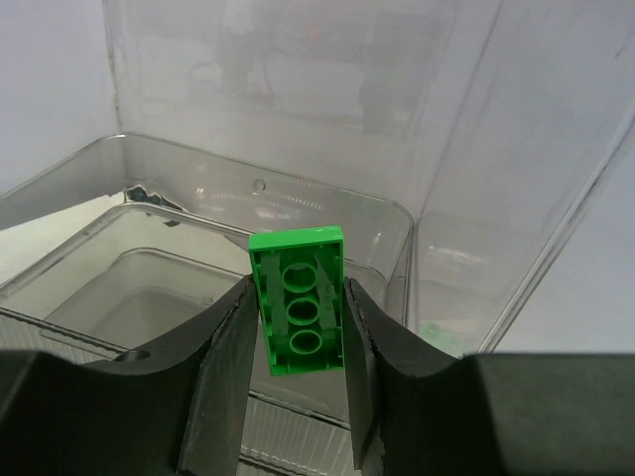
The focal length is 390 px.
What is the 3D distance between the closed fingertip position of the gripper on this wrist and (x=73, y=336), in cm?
9.9

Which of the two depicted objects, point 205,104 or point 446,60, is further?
point 205,104

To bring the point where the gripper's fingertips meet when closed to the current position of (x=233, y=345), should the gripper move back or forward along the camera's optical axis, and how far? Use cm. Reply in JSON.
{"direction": "back", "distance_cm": 5.0}

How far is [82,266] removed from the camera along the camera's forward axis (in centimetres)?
29.4

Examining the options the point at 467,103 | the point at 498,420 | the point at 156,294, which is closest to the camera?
the point at 498,420

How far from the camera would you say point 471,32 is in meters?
0.222

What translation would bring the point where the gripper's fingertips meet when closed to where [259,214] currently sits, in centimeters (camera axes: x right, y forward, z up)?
(-4.2, 17.2, 4.1)

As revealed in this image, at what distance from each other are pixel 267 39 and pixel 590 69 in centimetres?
19.7

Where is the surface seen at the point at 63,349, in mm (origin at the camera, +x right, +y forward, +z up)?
(-109, 165, -45)

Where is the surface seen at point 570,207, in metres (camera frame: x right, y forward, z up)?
(0.170, 0.259, 0.024)

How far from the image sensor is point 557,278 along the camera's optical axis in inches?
11.13

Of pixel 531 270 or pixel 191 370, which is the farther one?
pixel 531 270

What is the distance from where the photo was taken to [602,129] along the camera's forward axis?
23.1 centimetres

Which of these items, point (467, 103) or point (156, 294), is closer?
point (467, 103)

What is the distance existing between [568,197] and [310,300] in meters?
0.213

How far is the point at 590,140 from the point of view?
0.237 metres

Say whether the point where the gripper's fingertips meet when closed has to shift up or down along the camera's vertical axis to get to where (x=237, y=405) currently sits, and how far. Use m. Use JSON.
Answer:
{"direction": "down", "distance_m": 0.028}

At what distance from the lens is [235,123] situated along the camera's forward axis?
0.292 m

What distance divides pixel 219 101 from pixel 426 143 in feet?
0.501

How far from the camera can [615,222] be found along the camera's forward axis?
24.7 cm

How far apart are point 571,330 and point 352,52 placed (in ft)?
0.858

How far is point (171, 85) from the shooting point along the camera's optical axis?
0.292m

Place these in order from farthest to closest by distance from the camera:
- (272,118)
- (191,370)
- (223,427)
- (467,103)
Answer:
(272,118), (467,103), (223,427), (191,370)

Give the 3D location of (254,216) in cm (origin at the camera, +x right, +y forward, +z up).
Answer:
(-5.3, 32.4, 2.3)

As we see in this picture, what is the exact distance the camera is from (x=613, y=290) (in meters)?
0.268

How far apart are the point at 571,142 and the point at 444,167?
7.8 cm

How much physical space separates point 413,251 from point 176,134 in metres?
0.209
